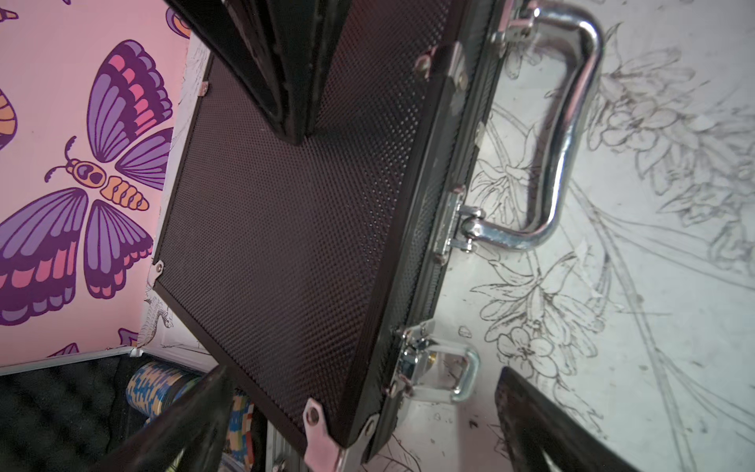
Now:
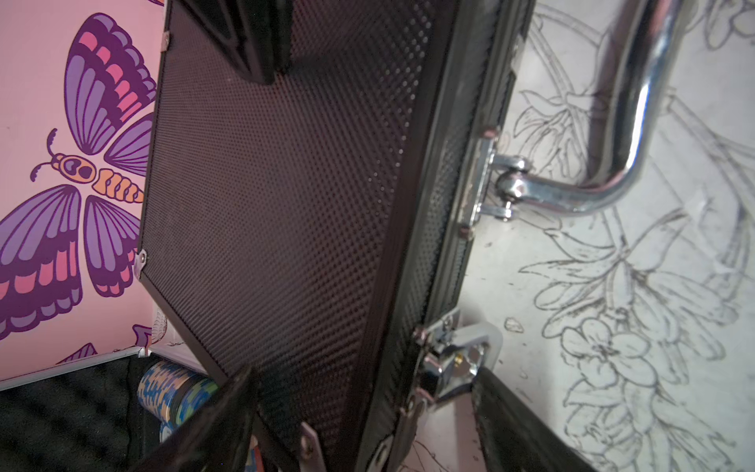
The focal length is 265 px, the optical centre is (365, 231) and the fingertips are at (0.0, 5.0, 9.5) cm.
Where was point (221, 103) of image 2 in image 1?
[253, 146]
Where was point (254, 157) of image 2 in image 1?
[280, 192]
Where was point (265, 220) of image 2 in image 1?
[287, 240]
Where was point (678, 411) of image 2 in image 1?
[570, 395]
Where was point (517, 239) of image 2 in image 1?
[470, 266]
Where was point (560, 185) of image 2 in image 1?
[504, 229]
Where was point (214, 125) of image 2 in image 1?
[244, 162]
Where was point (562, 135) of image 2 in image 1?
[502, 193]
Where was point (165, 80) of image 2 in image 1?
[199, 119]
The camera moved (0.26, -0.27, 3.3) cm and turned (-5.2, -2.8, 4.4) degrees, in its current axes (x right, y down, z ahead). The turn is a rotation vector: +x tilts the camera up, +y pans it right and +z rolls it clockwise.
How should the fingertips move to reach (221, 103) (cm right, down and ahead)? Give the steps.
In image 1: (253, 146)
Lens distortion: small
With the camera's turn undone = (253, 146) rotated by (5.2, 2.8, -4.4) degrees = (258, 129)
Parallax in x = 258 - 221 = 37 px
Pixels from centre = 258 - 365 = -107 px
Depth = (focal length * move right - pixels from centre * move ahead) / parallax = (265 * 0.26 - (-107) * 3.3) / 37 = (68.9 - (-353.1)) / 37 = 422 / 37 = 11.4 cm
Right of the camera: about -6.2 cm
Down from the camera: about -5.2 cm
Offset = (right, down, depth) - fingertips = (-6.2, -5.2, 11.4) - (0.0, 5.0, 9.5) = (-6.2, -10.2, 1.9) cm
Between the fingers? no
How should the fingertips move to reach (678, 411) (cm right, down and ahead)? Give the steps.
In image 1: (570, 395)
Lens distortion: small
With the camera's turn undone = (570, 395) rotated by (5.2, 2.8, -4.4) degrees = (592, 353)
Parallax in x = 592 - 678 = -86 px
Pixels from centre = 592 - 365 = 227 px
Depth = (focal length * move right - pixels from centre * move ahead) / parallax = (265 * 0.26 - 227 * 3.3) / (-86) = (68.9 - 749.1) / (-86) = -680.2 / (-86) = 7.9 cm
Right of the camera: about 9.4 cm
Down from the camera: about 5.0 cm
Offset = (right, down, depth) - fingertips = (9.4, 5.0, 7.9) - (0.0, 5.0, 9.5) = (9.4, 0.0, -1.6) cm
Between the fingers? no
